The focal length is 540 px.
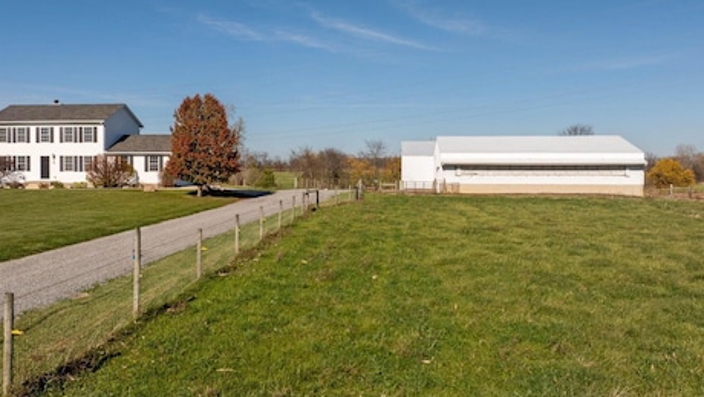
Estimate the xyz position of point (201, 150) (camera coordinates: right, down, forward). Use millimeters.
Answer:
(-10203, -3200, 36114)

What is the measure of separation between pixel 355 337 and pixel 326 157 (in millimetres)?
65015

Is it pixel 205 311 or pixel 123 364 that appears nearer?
pixel 123 364

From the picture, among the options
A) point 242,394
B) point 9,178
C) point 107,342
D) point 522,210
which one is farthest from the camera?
point 9,178

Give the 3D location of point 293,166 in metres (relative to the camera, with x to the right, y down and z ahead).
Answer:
(-8.58, -4.64, 78.09)

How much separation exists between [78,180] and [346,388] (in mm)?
45101

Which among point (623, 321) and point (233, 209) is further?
point (233, 209)

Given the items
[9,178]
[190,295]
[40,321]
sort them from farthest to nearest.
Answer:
[9,178]
[190,295]
[40,321]

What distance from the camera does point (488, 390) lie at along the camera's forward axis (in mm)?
5287

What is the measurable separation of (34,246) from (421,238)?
37.0ft

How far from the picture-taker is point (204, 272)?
10.7 metres

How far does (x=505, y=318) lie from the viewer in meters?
7.89

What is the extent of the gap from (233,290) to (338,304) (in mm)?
1932

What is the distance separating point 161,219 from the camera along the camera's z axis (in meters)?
23.6

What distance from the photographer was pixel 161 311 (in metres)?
7.72

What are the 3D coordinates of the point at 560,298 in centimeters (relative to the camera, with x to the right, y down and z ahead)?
(341, 163, 924)

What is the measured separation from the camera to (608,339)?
276 inches

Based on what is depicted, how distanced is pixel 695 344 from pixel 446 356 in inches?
124

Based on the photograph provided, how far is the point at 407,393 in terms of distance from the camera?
5155 mm

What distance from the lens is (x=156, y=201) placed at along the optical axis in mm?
32547

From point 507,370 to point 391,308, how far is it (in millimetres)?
2558

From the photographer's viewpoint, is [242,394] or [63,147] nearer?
[242,394]

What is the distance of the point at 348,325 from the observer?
727 cm
